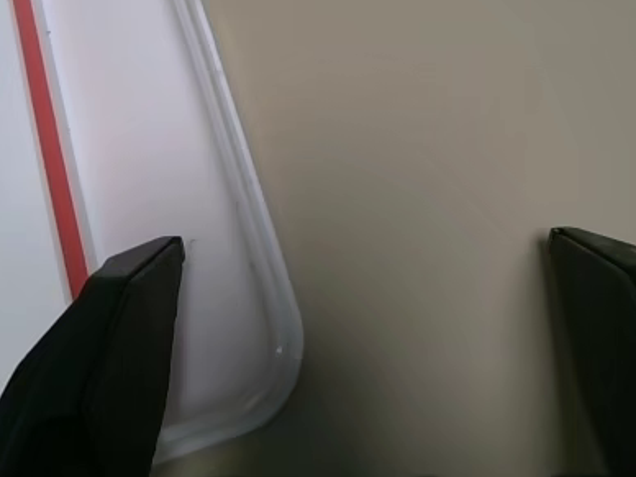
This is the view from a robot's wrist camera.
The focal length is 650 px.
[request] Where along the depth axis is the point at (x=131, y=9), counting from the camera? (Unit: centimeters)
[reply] roughly 15.6 cm
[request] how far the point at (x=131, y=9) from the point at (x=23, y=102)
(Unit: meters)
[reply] roughly 0.034 m
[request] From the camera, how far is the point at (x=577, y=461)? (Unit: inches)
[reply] roughly 4.6 in
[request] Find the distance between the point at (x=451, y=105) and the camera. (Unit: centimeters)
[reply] roughly 13.6 cm
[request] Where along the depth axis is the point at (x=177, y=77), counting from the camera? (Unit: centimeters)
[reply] roughly 14.9 cm
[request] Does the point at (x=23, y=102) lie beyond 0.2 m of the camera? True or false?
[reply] false
